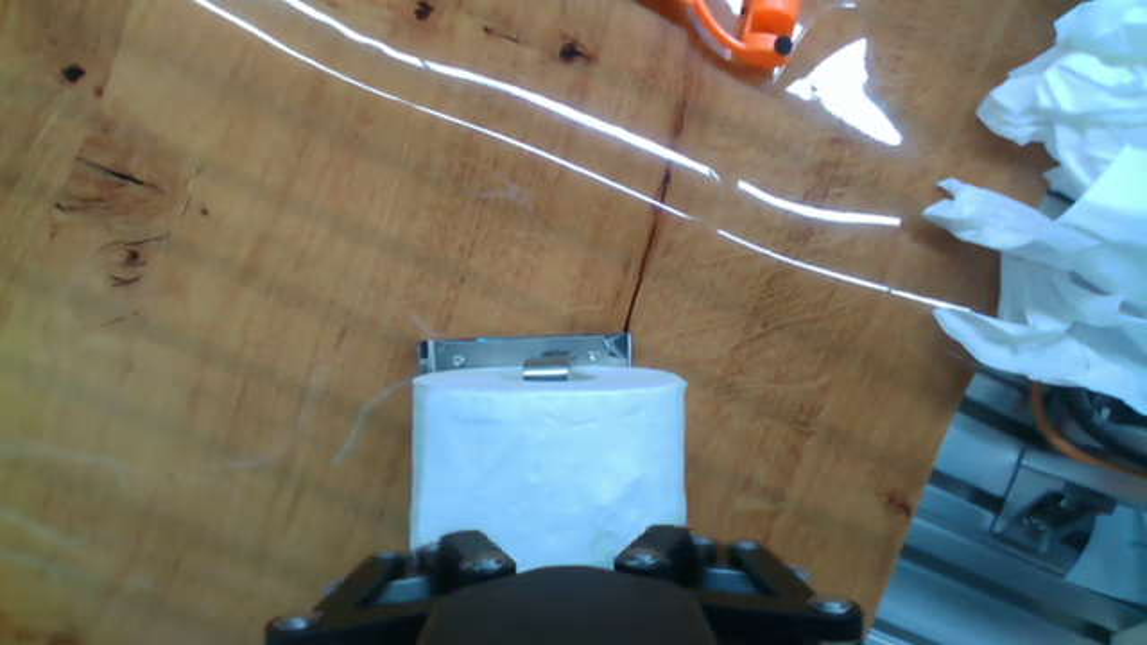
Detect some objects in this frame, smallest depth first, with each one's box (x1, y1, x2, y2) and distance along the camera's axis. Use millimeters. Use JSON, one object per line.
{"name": "metal bracket", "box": [419, 333, 633, 382], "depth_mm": 337}
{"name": "crumpled white tissue paper", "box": [977, 0, 1147, 199], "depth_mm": 368}
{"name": "crumpled white tissue paper", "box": [925, 147, 1147, 414], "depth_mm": 379}
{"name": "metal bracket", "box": [991, 464, 1115, 554], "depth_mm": 399}

